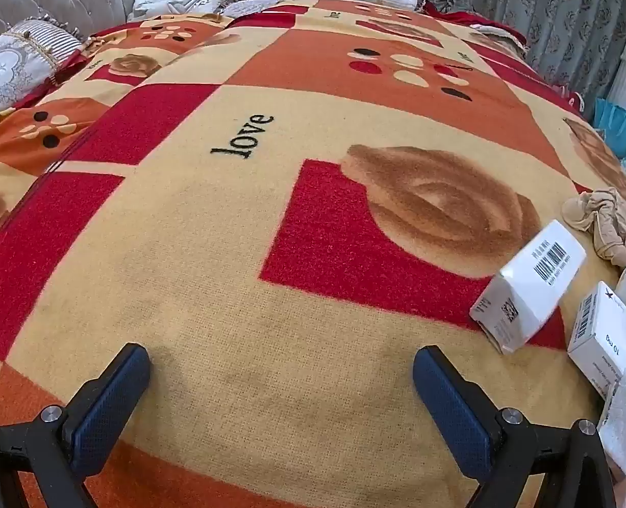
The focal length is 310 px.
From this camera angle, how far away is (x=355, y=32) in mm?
399

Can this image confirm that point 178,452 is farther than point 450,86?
No

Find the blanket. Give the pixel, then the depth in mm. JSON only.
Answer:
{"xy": [235, 237], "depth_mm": 140}

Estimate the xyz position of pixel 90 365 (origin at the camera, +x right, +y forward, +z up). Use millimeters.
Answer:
(-87, 96, -44)

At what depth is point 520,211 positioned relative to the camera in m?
0.172

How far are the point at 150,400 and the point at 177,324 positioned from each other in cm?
3.2

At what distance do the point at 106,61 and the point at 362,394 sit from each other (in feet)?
2.783

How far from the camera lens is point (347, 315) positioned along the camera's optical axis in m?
0.121

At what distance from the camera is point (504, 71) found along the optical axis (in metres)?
0.410

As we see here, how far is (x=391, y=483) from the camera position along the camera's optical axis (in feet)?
0.272

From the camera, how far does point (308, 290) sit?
0.415ft

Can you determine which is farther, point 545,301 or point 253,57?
point 253,57

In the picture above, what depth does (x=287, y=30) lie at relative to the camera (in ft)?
1.234

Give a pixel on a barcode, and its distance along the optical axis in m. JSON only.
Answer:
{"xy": [550, 262], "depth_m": 0.110}

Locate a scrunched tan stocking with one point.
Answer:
(607,224)

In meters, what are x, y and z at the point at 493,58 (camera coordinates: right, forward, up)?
(0.372, 0.463, 0.389)

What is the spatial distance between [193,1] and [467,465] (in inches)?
60.21

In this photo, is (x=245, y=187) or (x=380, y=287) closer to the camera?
(x=380, y=287)

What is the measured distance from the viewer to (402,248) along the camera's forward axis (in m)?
0.144

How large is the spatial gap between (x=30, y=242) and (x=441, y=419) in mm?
217
